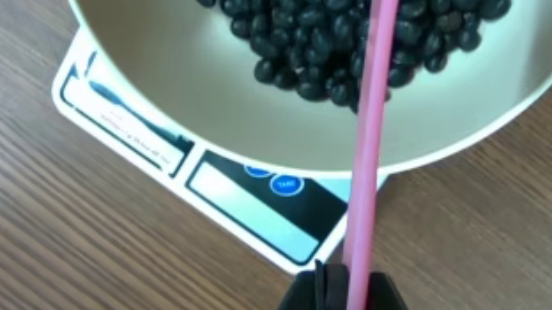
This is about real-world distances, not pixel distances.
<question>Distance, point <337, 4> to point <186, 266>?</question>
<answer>roughly 167 millimetres</answer>
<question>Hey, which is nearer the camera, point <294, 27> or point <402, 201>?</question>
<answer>point <294, 27></answer>
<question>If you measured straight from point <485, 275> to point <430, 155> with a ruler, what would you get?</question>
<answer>roughly 137 millimetres</answer>
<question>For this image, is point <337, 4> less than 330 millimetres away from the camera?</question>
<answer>yes</answer>
